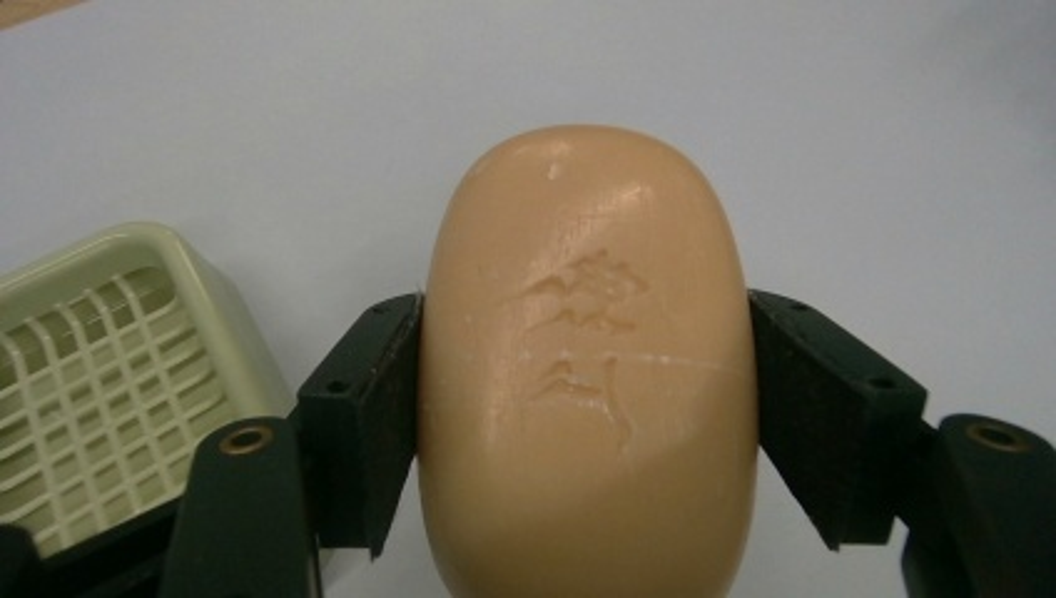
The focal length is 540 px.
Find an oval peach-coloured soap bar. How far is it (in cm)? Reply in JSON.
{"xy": [589, 379], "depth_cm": 7.5}
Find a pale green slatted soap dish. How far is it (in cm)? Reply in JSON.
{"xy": [138, 365], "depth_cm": 16.4}
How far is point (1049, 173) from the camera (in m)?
0.213
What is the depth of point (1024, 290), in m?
0.188
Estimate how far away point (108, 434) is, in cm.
15.3
